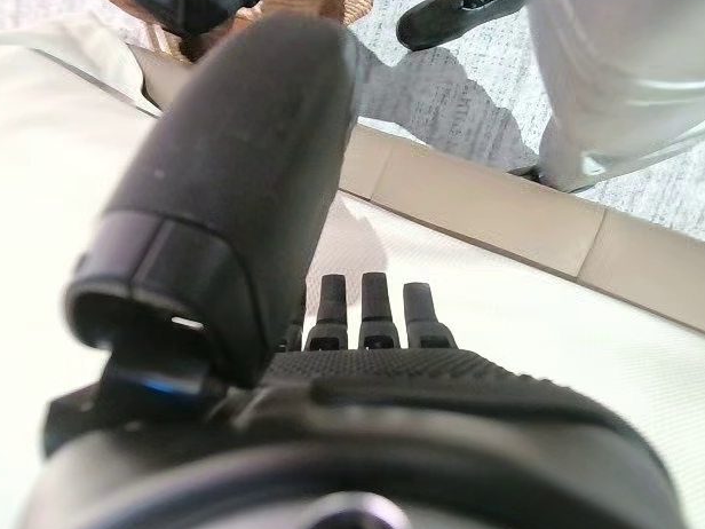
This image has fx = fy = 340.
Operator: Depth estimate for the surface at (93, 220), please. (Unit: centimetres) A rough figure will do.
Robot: 24 centimetres.
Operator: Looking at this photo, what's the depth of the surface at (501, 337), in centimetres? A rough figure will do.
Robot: It's roughly 18 centimetres from the lens.
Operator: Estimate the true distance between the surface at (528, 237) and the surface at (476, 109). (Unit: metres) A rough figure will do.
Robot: About 0.33 metres, straight-line.
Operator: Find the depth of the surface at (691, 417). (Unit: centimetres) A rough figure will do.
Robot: The depth is 16 centimetres.
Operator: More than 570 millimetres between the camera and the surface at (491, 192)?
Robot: No
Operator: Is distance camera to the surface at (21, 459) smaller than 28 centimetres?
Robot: Yes
